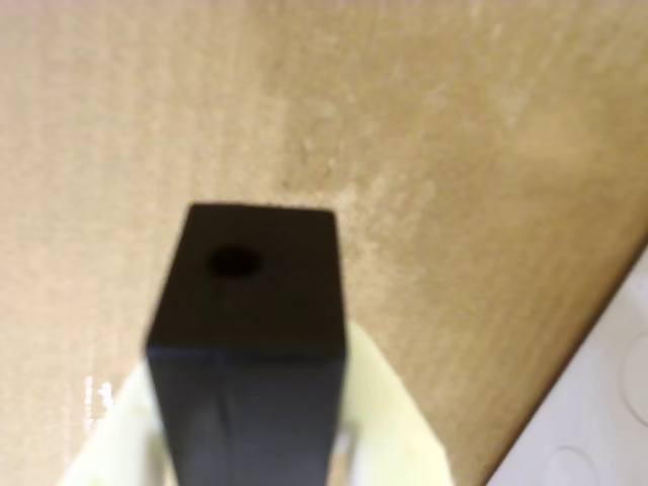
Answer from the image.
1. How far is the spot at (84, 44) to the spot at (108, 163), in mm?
19 mm
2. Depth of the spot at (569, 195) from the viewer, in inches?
5.5 in
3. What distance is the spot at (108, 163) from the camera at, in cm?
13.5 cm
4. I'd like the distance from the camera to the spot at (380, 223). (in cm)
14.0 cm
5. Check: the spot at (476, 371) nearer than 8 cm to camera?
no
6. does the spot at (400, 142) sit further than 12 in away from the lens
no
